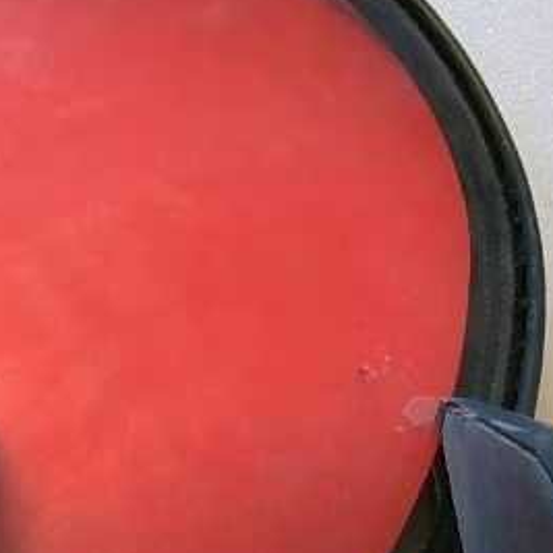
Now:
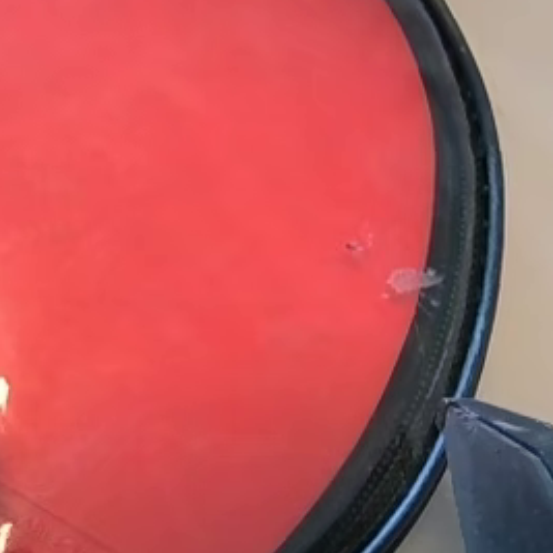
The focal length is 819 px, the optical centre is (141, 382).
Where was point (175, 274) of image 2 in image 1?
[172, 401]
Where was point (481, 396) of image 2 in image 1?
hidden
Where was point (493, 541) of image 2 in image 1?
on the gripper
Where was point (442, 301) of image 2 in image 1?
hidden
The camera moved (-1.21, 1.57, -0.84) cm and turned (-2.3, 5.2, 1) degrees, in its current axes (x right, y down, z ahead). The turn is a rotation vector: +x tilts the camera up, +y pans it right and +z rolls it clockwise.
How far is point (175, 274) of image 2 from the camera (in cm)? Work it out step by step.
Match in image 1: (172, 401)
Lens distortion: small
Corrected for the turn = (172, 401) rotated by (2.3, -5.2, -1) degrees = (98, 368)
Parallax in y = 368 - 274 = 94 px
Pixels from centre = 368 - 382 = -14 px
Depth = (focal length * move down - pixels from centre * move ahead) / parallax = (819 * 1.57 - (-14) * (-0.84)) / 94 = (1285.83 - 11.76) / 94 = 1274.07 / 94 = 13.6 cm
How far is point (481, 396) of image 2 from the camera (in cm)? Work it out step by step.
Match in image 1: hidden, so can't triangulate
Estimated depth ≈ 13.9 cm
